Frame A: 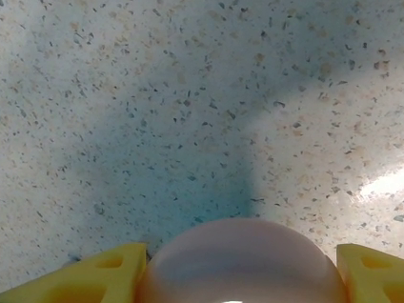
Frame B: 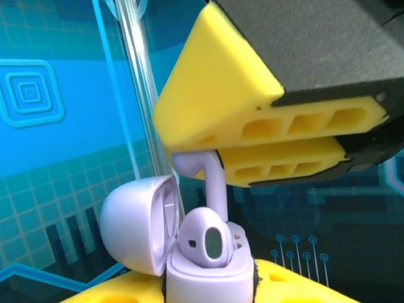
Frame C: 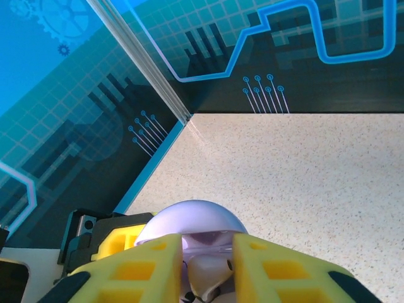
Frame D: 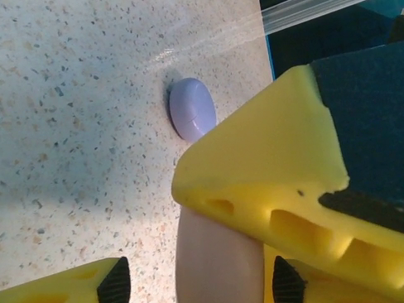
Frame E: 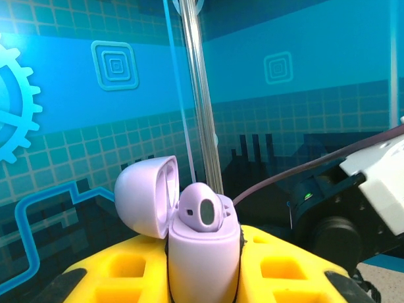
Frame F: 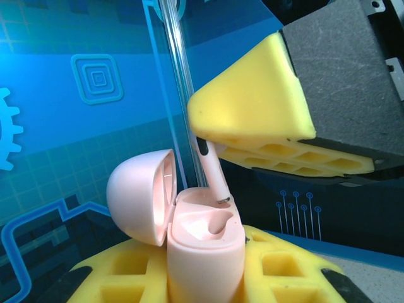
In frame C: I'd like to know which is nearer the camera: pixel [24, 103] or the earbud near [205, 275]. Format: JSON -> {"estimate": "earbud near [205, 275]"}
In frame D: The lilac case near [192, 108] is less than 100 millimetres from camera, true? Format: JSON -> {"estimate": false}
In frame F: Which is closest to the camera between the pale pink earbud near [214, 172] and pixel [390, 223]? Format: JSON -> {"estimate": "pale pink earbud near [214, 172]"}
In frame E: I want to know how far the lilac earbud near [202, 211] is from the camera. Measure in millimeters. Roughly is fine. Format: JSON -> {"estimate_mm": 69}
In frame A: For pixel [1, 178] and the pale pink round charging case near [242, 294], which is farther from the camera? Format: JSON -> {"estimate": "pixel [1, 178]"}
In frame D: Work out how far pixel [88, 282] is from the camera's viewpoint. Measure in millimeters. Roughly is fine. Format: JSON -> {"estimate_mm": 75}
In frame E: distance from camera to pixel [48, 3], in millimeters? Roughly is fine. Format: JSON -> {"estimate_mm": 503}
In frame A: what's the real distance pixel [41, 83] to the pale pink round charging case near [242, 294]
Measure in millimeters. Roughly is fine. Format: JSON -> {"estimate_mm": 169}
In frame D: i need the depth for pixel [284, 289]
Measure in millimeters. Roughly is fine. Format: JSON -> {"estimate_mm": 82}
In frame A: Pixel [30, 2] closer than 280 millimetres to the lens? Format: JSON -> {"estimate": true}
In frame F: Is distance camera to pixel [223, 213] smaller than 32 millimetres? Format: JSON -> {"estimate": false}
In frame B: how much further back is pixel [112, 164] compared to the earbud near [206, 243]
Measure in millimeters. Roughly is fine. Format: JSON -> {"estimate_mm": 624}
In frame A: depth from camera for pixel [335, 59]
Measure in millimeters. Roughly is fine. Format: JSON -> {"estimate_mm": 121}
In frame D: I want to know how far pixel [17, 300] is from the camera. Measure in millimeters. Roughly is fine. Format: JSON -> {"estimate_mm": 67}
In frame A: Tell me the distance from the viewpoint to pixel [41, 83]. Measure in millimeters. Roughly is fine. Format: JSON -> {"estimate_mm": 200}
